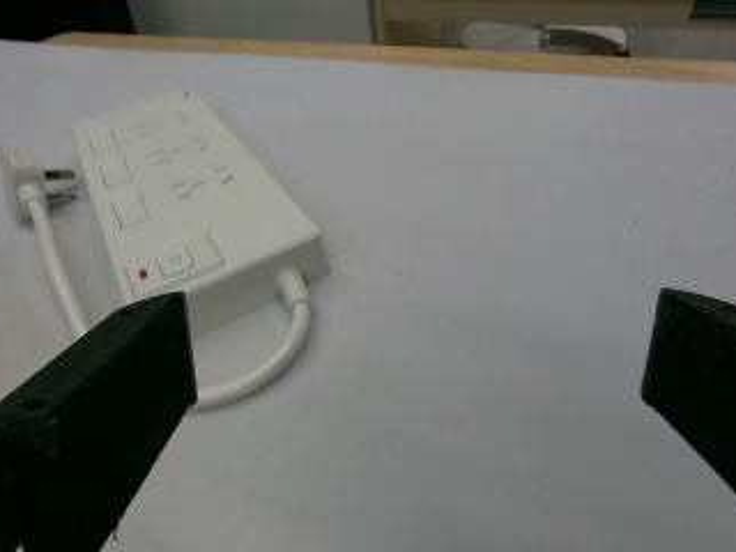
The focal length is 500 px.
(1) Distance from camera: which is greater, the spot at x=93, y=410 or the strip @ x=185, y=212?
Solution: the strip @ x=185, y=212
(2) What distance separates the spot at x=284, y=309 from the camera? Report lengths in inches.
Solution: 9 inches
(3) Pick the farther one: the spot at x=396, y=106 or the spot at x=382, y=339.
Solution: the spot at x=396, y=106
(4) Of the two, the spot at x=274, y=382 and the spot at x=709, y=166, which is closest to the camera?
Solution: the spot at x=274, y=382
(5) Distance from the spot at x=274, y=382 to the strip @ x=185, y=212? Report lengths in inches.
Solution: 4 inches
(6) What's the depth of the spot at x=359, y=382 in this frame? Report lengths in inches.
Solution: 7 inches
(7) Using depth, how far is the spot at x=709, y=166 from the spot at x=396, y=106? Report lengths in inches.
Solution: 8 inches
